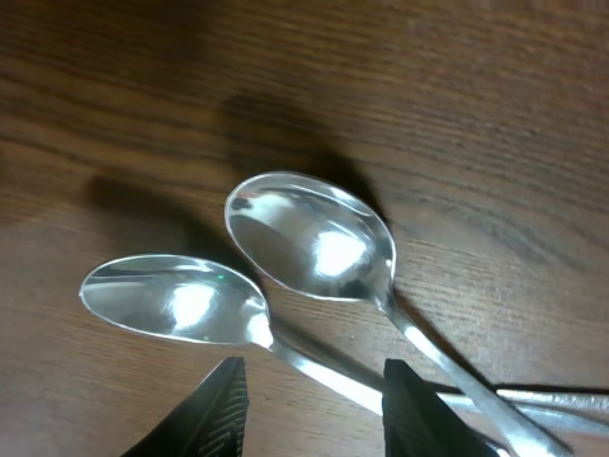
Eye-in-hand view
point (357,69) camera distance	120 millimetres
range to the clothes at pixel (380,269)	no clothes visible
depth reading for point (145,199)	144 millimetres
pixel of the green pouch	green pouch not visible
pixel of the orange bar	orange bar not found
